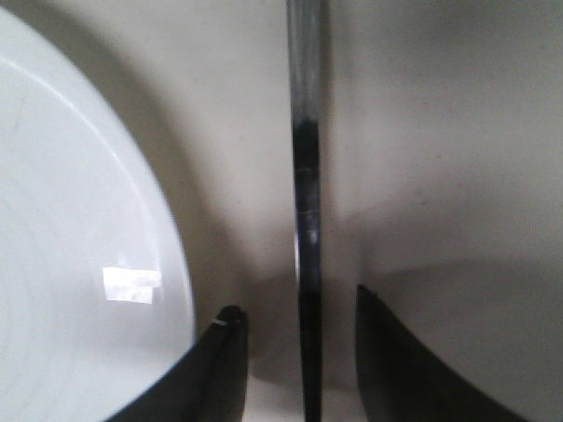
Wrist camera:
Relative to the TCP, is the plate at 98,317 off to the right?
No.
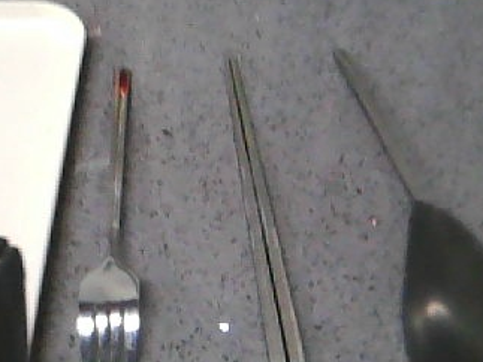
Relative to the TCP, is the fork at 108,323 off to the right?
No.
